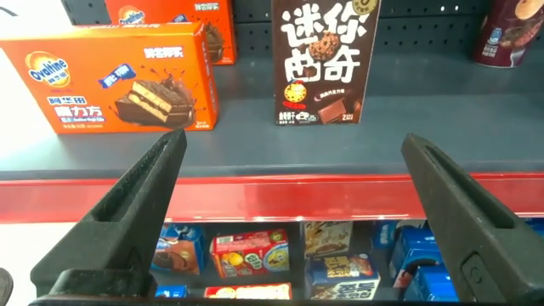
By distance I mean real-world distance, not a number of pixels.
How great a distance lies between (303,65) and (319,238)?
43.5 cm

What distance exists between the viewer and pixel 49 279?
0.061 meters

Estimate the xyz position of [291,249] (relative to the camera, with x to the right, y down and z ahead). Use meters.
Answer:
(0.047, 0.215, 0.641)

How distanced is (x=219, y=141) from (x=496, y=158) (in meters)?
0.259

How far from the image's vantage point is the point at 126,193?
88 mm

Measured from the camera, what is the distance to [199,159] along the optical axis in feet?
0.860

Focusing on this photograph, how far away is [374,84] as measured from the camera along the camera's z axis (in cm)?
36.9

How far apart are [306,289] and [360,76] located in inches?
16.00

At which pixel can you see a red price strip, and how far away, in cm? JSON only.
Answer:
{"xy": [280, 195], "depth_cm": 24.9}

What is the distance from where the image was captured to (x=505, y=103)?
32.3 centimetres

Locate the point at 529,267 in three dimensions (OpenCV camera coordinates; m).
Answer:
(0.062, 0.027, 0.066)

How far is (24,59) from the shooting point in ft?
0.862

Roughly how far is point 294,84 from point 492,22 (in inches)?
13.11

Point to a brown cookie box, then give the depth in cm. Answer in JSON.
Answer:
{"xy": [327, 60], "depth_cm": 25.1}

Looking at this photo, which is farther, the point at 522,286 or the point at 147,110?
the point at 147,110

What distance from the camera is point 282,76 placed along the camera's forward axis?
0.264 metres

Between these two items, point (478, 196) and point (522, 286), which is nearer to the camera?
point (522, 286)

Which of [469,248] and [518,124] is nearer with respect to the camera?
[469,248]

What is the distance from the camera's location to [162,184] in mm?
101

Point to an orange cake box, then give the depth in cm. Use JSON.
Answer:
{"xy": [128, 82], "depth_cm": 27.1}
